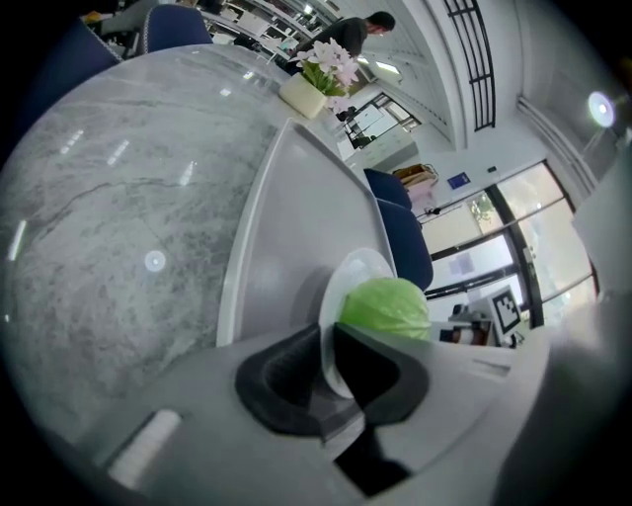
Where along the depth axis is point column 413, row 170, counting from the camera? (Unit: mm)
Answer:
2692 mm
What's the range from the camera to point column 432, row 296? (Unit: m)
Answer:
2.913 m
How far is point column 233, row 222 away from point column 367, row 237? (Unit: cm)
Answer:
23.2 cm
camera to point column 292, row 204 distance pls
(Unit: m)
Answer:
0.160 m
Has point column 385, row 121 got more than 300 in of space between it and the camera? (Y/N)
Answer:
N
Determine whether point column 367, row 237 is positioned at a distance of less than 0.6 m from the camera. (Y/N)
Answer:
Y
